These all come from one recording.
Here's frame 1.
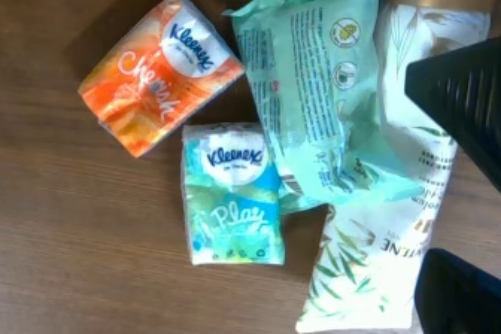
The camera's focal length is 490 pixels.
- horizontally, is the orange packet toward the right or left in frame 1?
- Left.
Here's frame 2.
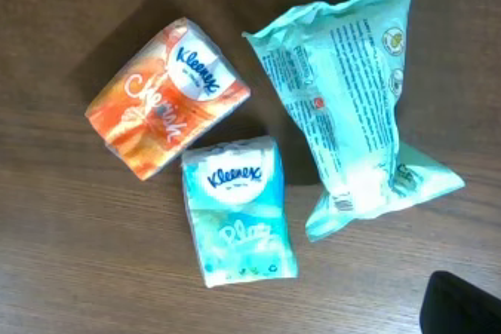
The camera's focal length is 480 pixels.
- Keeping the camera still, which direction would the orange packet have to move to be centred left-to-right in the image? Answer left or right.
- Right.
